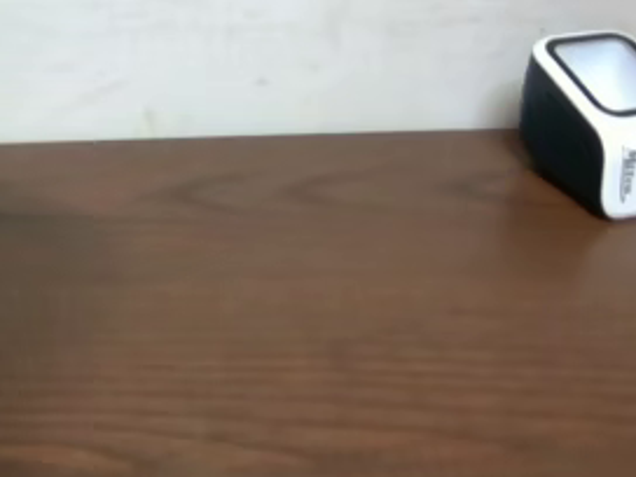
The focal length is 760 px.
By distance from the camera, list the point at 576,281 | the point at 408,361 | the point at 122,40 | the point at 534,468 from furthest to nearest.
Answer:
the point at 122,40
the point at 576,281
the point at 408,361
the point at 534,468

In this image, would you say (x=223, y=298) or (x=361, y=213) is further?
(x=361, y=213)

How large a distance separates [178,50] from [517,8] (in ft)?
0.837

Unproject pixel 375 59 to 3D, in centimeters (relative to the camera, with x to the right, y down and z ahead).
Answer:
(4.2, -13.6, 59.1)

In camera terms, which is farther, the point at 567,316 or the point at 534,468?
the point at 567,316

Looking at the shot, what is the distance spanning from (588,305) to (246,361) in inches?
7.40

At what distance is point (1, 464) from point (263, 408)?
0.116 metres

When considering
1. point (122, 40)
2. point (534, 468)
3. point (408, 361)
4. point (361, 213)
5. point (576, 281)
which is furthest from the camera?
point (122, 40)

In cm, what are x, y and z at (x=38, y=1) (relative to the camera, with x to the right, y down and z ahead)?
(-20.7, -17.5, 54.8)

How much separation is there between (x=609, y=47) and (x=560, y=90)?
62 millimetres

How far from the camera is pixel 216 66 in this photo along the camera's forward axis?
0.583 meters

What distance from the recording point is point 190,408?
0.341 meters

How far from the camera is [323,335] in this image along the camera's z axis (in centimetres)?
39.2

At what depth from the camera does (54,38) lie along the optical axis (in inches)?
22.13

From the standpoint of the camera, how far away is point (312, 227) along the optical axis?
0.484 metres

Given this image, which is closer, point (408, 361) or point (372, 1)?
point (408, 361)

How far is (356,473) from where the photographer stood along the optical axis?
1.029 ft

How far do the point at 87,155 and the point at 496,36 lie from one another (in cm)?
32.4

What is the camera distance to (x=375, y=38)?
1.917ft

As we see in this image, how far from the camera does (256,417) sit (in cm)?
33.9

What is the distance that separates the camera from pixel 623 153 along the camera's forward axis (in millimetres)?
479

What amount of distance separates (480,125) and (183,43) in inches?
9.63

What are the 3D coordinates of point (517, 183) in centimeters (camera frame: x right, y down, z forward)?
(13.7, -3.8, 54.5)
